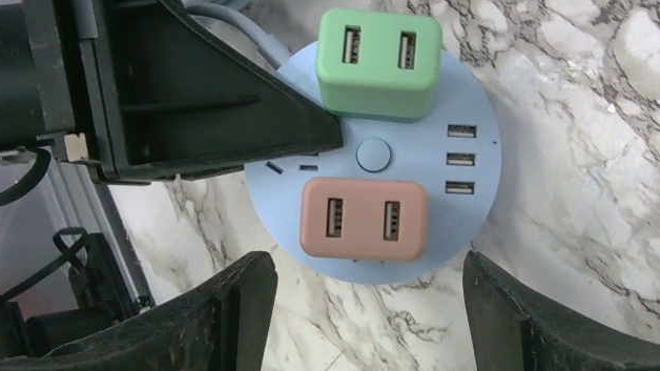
How far does the TCP still need to travel forward to reach the level of the green plug? Answer in a sentence.
Moving straight along its axis, the tool tip reaches the level of the green plug after 49 mm.
how far is the round blue socket located at (372,156) off the gripper centerline, left or right? Answer in a sentence.
The sideways correction needed to align the end effector with the round blue socket located at (372,156) is 1 mm to the right.
